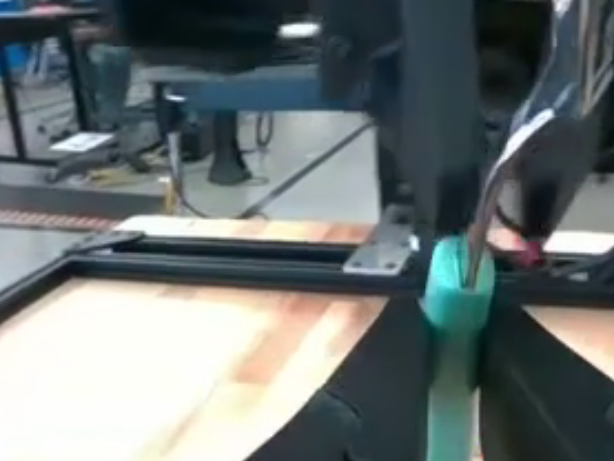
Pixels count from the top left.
1. Depth to the spot at column 402, row 346, please.
8.6 centimeters
2. Depth to the spot at column 5, row 173, please.
469.8 centimeters
3. Depth to the spot at column 114, row 145, please.
465.0 centimeters
4. Depth to the teal-handled spoon at column 451, row 380, please.
10.0 centimeters
5. Depth to the spot at column 377, row 25, please.
14.7 centimeters
6. Depth to the spot at column 433, row 142, please.
11.3 centimeters
7. Answer this for the image: the spot at column 200, row 249 closer to the camera than the spot at column 366, row 371? Write 1 for yes and 0 for no.
0
